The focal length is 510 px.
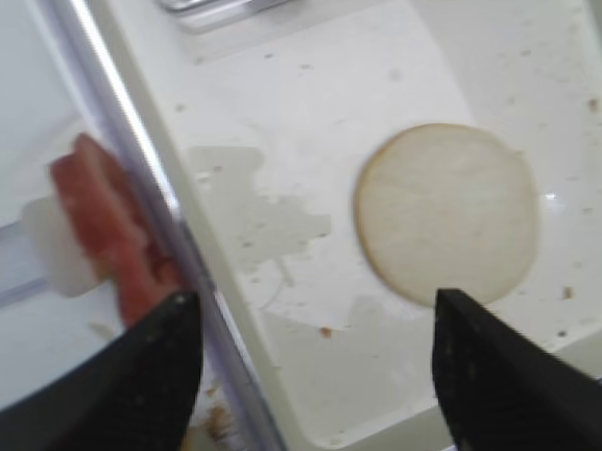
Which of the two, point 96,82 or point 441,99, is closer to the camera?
point 96,82

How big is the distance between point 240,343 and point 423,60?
17.1 centimetres

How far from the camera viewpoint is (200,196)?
0.249 m

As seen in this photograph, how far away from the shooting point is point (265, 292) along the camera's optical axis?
0.851ft

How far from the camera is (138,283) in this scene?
18.5 centimetres

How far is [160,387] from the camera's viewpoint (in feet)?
0.310

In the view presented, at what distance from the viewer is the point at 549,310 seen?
282 mm

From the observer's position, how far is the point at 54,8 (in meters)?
0.230

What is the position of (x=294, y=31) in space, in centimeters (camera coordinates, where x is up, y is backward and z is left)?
(9.4, -24.6, 0.3)

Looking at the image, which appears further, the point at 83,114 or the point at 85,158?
the point at 83,114

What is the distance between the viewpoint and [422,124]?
260mm

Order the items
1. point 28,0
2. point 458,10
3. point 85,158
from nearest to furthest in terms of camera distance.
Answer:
1. point 85,158
2. point 28,0
3. point 458,10

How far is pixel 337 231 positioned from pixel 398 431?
4.38 inches

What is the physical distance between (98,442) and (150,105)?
19.6cm

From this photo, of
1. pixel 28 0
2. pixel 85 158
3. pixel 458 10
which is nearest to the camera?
pixel 85 158

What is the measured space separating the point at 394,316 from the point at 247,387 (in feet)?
0.274

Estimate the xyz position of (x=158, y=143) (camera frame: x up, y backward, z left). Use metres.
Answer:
(0.039, -0.242, 0.067)

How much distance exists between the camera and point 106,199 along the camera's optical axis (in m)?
0.175

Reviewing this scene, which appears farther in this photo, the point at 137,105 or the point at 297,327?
the point at 297,327

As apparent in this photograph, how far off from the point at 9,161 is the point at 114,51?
6.9 cm

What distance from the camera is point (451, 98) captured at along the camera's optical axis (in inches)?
10.25

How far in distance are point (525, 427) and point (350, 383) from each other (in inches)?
8.04

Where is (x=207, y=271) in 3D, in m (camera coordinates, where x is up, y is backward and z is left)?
(-0.022, -0.246, 0.045)
